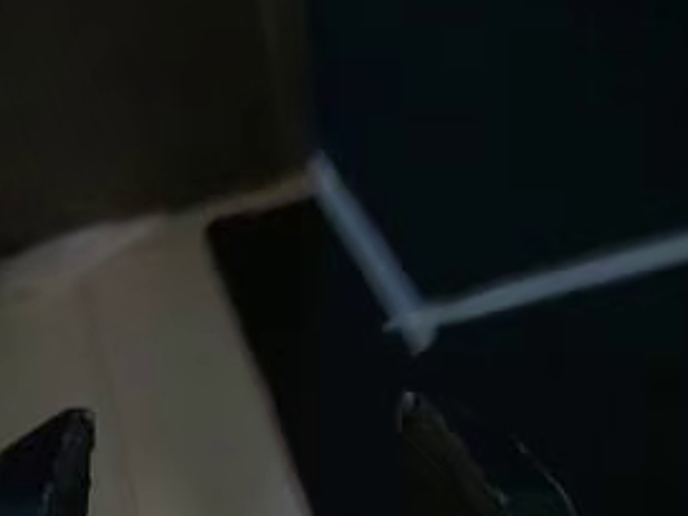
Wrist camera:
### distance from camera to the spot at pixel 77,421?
97mm

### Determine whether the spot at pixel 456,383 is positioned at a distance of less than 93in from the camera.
yes

